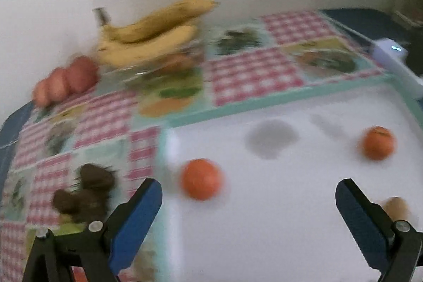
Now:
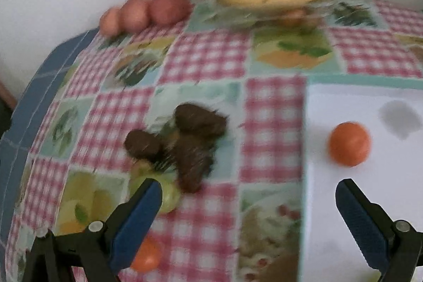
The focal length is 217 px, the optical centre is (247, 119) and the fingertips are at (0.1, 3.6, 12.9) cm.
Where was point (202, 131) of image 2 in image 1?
[94, 186]
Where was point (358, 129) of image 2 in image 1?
[203, 165]
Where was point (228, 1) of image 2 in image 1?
[113, 65]
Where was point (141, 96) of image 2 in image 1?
[64, 161]
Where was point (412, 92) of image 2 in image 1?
[285, 106]
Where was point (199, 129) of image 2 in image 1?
[90, 185]
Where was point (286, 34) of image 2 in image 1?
[169, 81]
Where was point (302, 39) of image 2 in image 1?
[181, 82]
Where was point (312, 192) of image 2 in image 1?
[172, 228]
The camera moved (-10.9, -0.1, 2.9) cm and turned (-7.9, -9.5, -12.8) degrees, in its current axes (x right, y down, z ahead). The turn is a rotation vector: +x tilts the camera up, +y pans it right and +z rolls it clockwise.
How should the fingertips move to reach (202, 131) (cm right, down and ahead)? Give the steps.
Same point in image 1: (94, 186)
Lens distortion: too large to triangulate
Depth ≈ 20.1 cm
Right of the camera = (x - centre x) · depth / focal length = (202 - 247) · 20.1 / 217 = -4.2 cm
Down from the camera = (y - centre y) · depth / focal length = (131 - 119) · 20.1 / 217 = 1.1 cm
From the fingertips = (right, down, depth) - fingertips = (-4.2, 1.1, 20.1) - (0.1, 3.6, 12.9) = (-4.3, -2.5, 7.2) cm
Between the fingers? no
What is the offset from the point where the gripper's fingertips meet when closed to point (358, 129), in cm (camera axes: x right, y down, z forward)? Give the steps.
Same point in image 1: (203, 165)
Lens distortion: too large to triangulate
Depth ≈ 16.3 cm
Right of the camera ≈ 9.2 cm
Down from the camera ≈ 0.8 cm
From the fingertips = (right, down, depth) - fingertips = (9.2, 0.8, 16.3) - (0.1, 3.6, 12.9) = (9.1, -2.8, 3.4) cm
Between the fingers? no
